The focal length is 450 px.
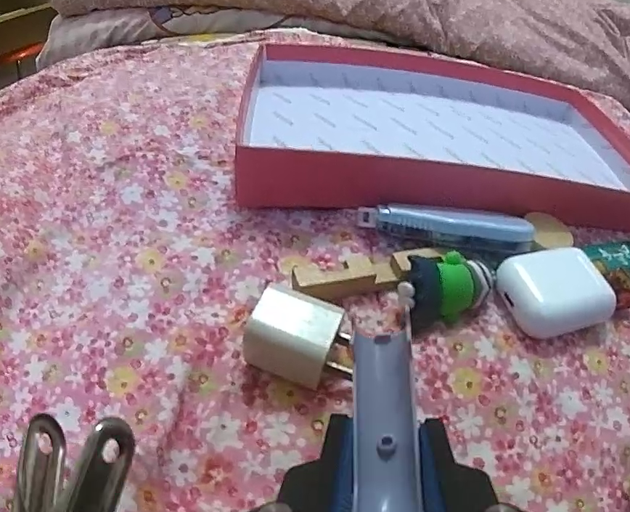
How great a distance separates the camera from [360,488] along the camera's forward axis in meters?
0.097

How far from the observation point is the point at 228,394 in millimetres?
149

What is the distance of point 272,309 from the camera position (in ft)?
0.480

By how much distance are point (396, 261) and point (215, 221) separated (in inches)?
3.57

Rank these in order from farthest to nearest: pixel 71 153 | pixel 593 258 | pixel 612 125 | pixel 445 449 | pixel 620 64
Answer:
pixel 620 64
pixel 612 125
pixel 71 153
pixel 593 258
pixel 445 449

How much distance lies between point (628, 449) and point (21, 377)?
0.248 m

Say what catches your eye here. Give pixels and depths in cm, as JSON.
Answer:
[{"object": "long lilac-grey curved plastic shell", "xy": [383, 459], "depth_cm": 10.2}, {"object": "red tray", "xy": [443, 183], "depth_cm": 20.7}]

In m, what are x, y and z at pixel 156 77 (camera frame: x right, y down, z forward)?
(-0.155, -0.173, 0.384)

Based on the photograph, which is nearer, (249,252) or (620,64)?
(249,252)

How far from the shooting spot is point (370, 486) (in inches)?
3.83

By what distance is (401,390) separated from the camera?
11.5 cm

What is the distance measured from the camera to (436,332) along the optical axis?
0.559ft

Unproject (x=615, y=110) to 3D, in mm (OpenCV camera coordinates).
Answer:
(390, -212, 475)

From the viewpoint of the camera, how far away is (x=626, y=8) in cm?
62.5

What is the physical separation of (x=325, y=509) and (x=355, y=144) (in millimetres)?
221

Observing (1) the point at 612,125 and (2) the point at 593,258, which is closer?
(2) the point at 593,258

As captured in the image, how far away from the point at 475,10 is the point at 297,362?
2.511 feet

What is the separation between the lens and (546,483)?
0.126 metres
